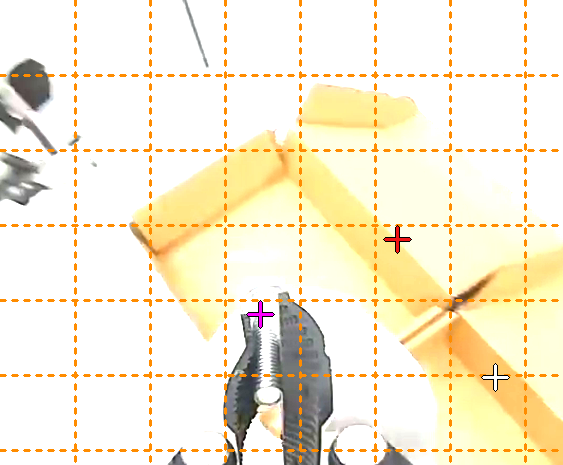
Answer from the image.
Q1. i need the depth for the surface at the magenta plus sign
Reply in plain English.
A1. 126 millimeters, roughly.

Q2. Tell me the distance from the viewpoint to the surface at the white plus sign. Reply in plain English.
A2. Around 484 millimeters.

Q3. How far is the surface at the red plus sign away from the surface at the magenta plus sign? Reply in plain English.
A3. Close to 444 millimeters.

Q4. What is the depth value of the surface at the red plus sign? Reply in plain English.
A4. It's 552 millimeters away.

